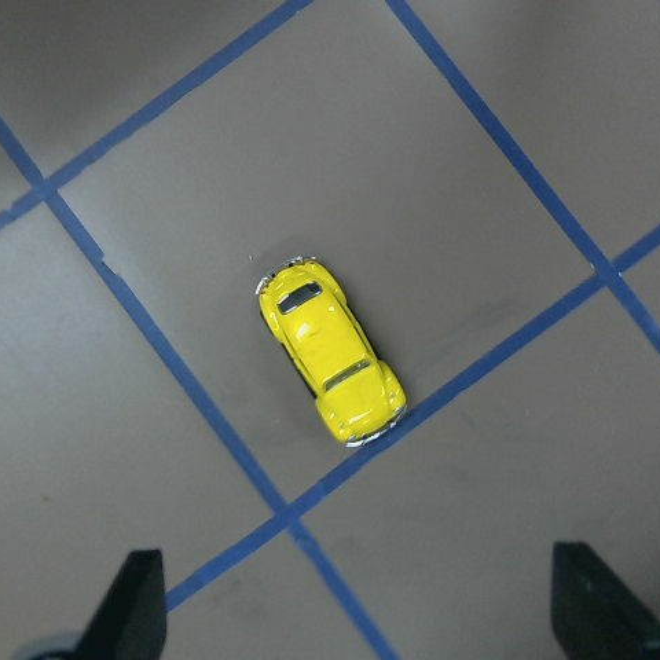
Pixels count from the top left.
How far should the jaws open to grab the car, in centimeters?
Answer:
I'd estimate 4.0 cm.
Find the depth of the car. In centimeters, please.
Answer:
It's roughly 33.6 cm from the lens.
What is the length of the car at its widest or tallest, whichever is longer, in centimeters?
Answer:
I'd put the car at 10.7 cm.
